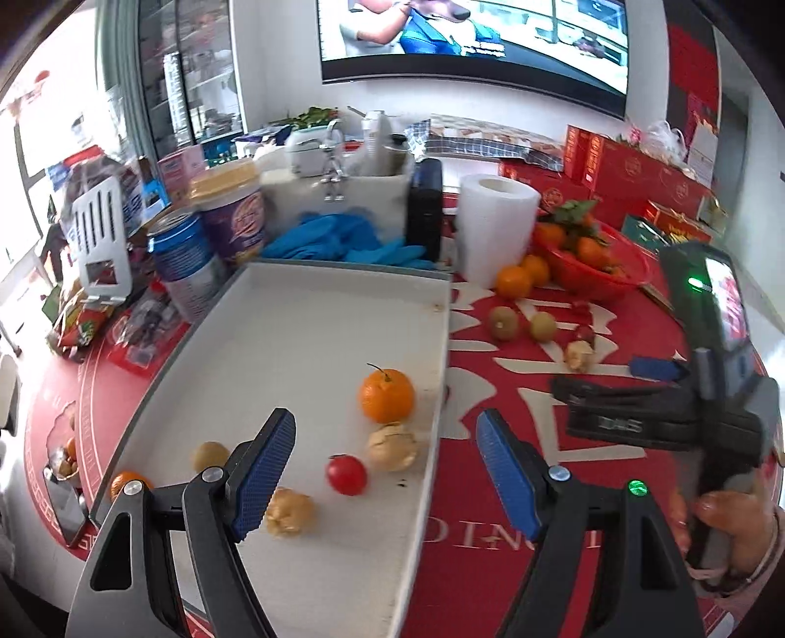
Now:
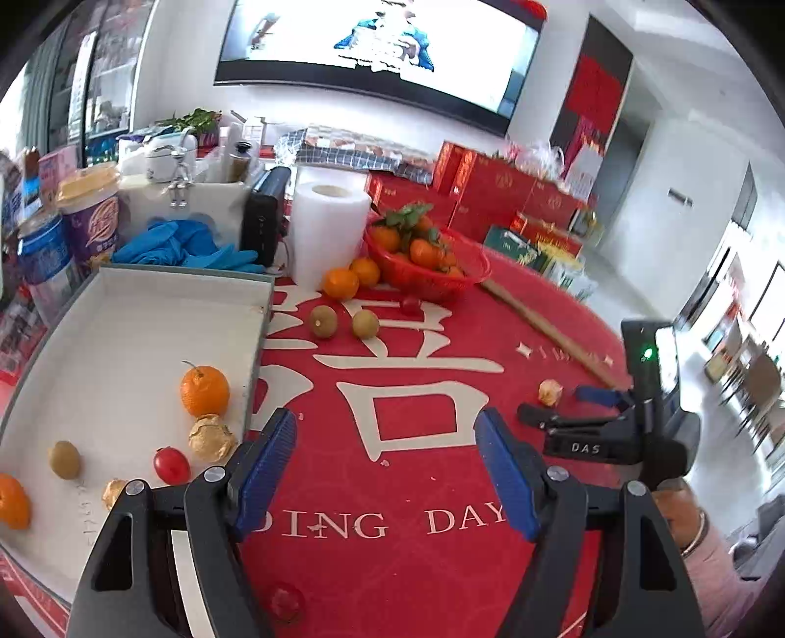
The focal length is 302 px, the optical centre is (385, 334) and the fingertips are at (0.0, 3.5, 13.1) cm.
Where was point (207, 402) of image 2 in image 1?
[394, 408]
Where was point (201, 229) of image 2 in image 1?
[361, 223]
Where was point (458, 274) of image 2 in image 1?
[622, 274]
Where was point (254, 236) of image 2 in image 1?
[419, 230]
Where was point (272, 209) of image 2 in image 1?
[438, 203]
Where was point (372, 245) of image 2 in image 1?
[541, 242]
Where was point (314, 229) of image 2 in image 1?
[485, 224]
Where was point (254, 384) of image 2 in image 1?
[443, 388]
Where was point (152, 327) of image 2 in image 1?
[315, 325]
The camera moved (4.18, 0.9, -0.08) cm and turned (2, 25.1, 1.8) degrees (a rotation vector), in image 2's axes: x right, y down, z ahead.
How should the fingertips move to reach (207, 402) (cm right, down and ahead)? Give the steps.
In image 1: (394, 408)
Lens distortion: too large to triangulate
Depth by eye ≈ 16.3 cm
Right of the camera ≈ -11.2 cm
Down from the camera ≈ 4.3 cm
Offset = (right, down, depth) - fingertips = (-11.2, 4.3, 16.3) - (0.0, 3.5, 13.1) = (-11.2, 0.8, 3.2) cm
Between the fingers? no
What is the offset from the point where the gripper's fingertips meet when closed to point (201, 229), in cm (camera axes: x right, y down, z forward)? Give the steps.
In image 1: (361, 223)
Lens distortion: too large to triangulate
Depth by eye ≈ 25.6 cm
Right of the camera ≈ -18.9 cm
Down from the camera ≈ -10.9 cm
Offset = (right, down, depth) - fingertips = (-18.9, -10.9, 25.6) - (0.0, 3.5, 13.1) = (-18.9, -14.4, 12.5) cm
Between the fingers? no
